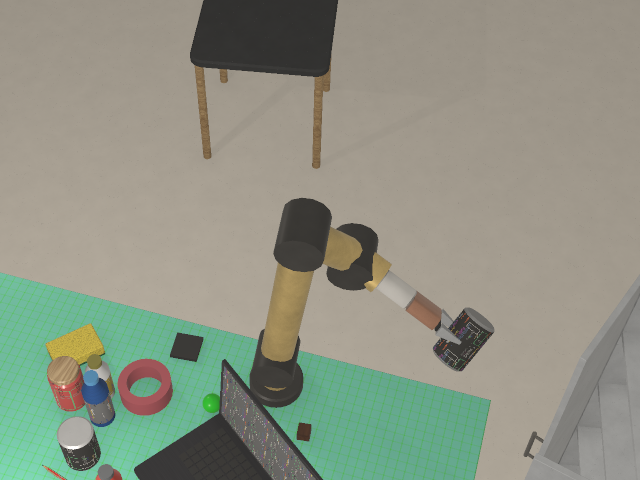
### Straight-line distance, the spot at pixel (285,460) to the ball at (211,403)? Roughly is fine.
about 0.3 m

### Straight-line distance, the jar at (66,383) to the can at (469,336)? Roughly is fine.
about 0.8 m

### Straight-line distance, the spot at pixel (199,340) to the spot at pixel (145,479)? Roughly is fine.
about 0.4 m

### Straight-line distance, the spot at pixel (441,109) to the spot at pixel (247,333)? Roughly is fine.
about 1.2 m

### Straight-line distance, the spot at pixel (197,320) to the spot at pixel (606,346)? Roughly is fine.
about 1.4 m

